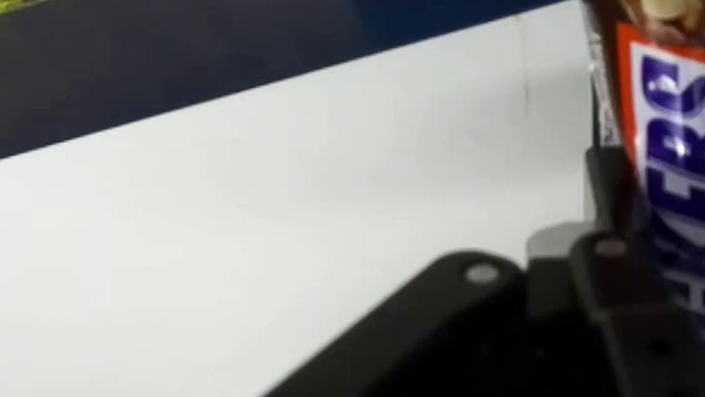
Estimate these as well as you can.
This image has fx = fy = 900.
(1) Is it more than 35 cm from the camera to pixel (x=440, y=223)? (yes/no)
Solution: no
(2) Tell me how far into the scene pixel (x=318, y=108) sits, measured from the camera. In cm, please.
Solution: 22.4 cm
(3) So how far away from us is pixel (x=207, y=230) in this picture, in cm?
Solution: 25.8 cm
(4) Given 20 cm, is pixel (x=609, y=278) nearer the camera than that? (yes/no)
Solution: yes
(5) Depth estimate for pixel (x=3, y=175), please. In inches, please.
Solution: 9.8 in
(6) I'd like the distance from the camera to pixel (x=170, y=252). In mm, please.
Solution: 266 mm
